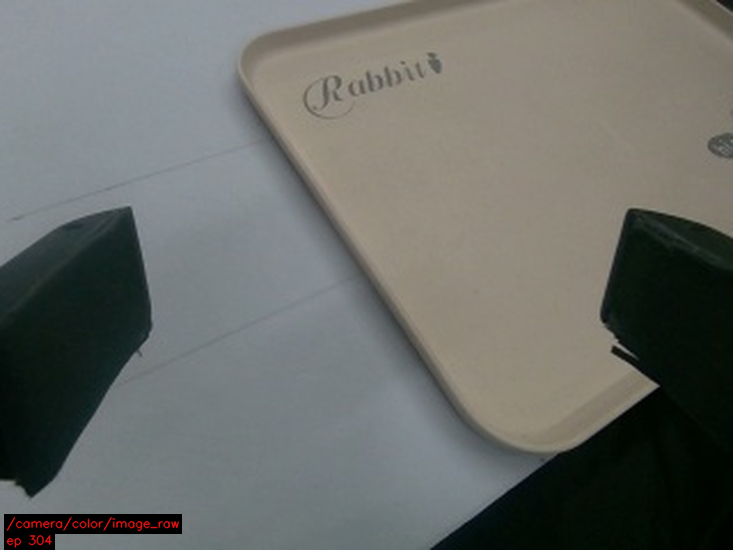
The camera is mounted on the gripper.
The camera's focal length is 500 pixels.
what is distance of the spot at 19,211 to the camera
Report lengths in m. about 0.21 m
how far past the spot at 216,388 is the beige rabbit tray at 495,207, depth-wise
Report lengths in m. about 0.07 m
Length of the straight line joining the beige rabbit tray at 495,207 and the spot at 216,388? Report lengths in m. about 0.16 m
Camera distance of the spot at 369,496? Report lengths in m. about 0.18 m
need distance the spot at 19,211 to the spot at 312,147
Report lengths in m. about 0.14 m
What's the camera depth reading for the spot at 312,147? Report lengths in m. about 0.26 m
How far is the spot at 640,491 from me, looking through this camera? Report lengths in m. about 0.20 m
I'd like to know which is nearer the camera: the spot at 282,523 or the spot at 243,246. the spot at 282,523
